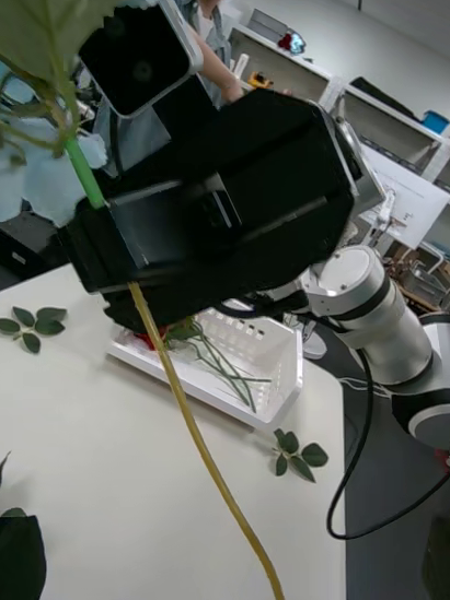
Is the spot at (266, 545) nearer to the camera than the spot at (370, 573), or the other way round?
=> The spot at (266, 545), it seems.
Estimate, in the real 3D scene, the distance from the spot at (431, 168) to the spot at (332, 177).
=> That's roughly 5.276m.
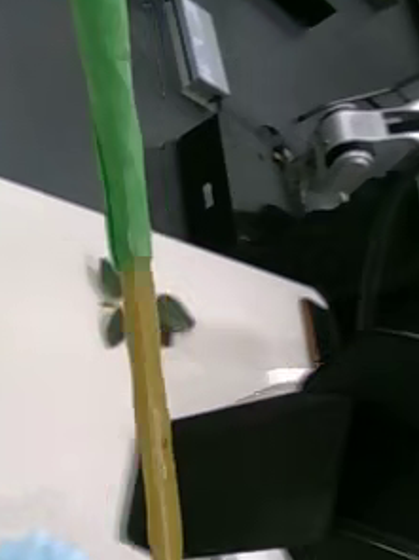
Is the spot at (296, 14) nearer to the camera than the spot at (325, 443), or the other way round?
=> The spot at (325, 443), it seems.
Estimate, in the real 3D scene, the distance from the spot at (124, 441) to the spot at (234, 462).
=> That's roughly 0.566m.
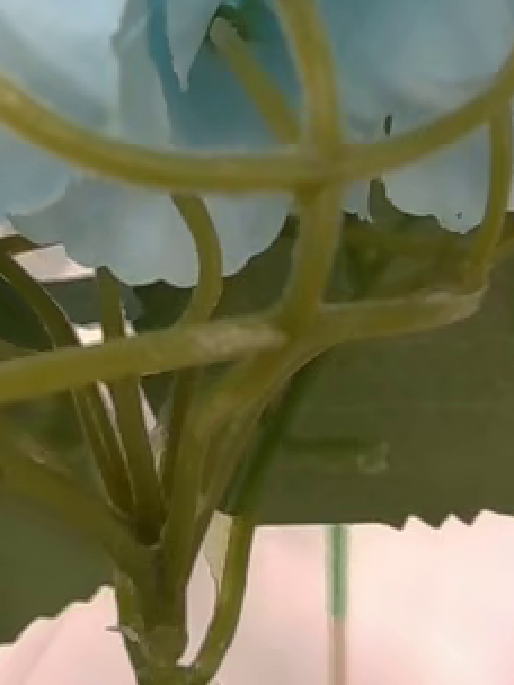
Estimate, in the real 3D scene, the distance from the spot at (418, 591) to the spot at (508, 571).
=> That's roughly 0.030m.
